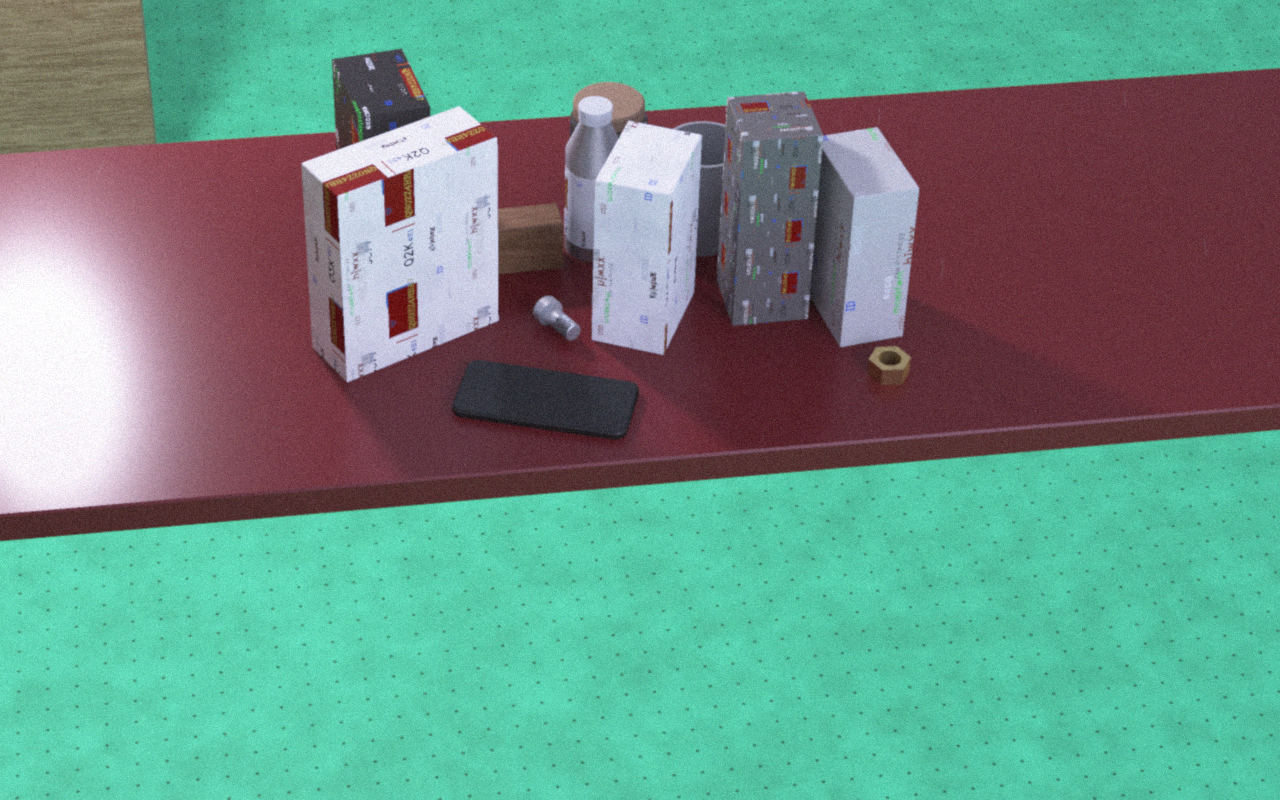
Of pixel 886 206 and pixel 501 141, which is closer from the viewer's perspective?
pixel 886 206

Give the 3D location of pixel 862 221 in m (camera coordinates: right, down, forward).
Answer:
(0.189, -0.152, 2.339)

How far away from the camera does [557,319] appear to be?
241.3 centimetres

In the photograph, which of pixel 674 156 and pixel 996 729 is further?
pixel 996 729

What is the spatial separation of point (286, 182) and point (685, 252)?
425 millimetres

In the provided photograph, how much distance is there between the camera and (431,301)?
7.785 feet

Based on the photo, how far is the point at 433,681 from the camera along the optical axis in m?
3.266

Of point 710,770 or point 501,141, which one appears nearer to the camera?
point 501,141

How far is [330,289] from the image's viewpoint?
2.322 metres

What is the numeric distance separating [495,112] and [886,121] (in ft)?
5.207

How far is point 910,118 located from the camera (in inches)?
106.62

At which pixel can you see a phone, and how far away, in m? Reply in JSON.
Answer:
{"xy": [546, 399], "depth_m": 2.342}

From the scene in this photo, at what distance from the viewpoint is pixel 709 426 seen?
233.4 centimetres

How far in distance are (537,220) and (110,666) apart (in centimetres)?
107.6

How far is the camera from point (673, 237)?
234.4cm

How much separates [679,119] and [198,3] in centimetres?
192.7

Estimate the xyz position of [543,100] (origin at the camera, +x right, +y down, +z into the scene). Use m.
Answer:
(-0.149, -0.462, 4.241)

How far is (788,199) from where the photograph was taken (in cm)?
236.4
